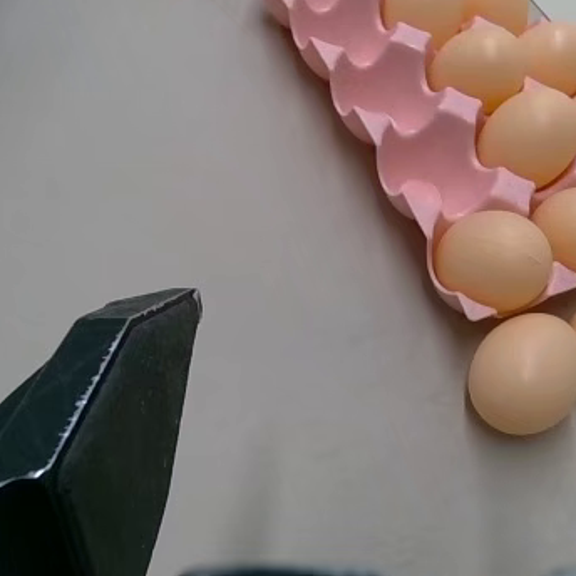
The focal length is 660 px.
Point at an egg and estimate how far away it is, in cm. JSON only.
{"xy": [528, 367], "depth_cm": 21.9}
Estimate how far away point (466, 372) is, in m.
0.250
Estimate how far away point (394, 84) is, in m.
0.300
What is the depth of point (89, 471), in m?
0.062
